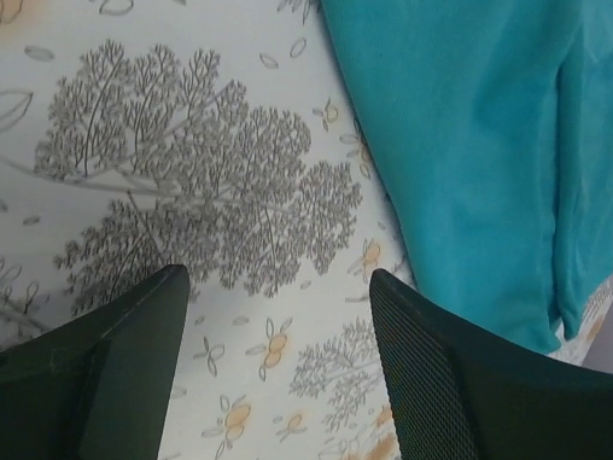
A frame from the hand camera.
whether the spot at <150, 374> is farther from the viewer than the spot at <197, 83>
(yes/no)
No.

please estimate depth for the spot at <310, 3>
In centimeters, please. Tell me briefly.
Approximately 14.9 centimeters.

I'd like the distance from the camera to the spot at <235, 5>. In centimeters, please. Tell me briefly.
Roughly 13.2 centimeters.

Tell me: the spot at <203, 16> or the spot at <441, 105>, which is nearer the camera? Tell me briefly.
The spot at <203, 16> is nearer the lens.

